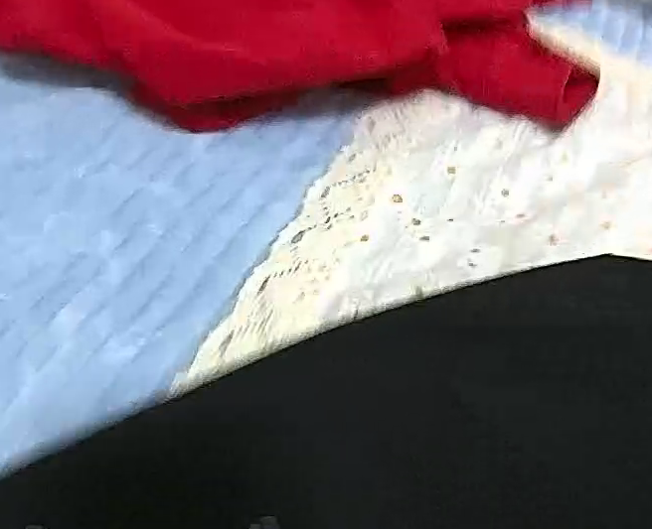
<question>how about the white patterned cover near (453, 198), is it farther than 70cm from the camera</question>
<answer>no</answer>
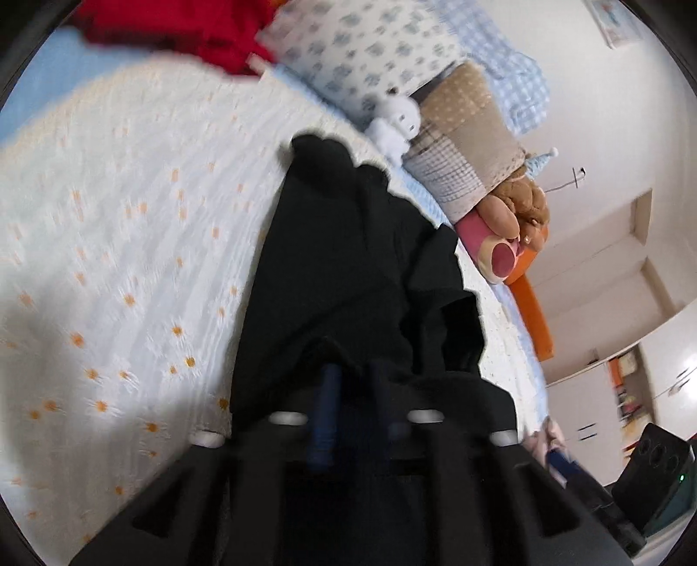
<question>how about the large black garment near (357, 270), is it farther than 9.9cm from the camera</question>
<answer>yes</answer>
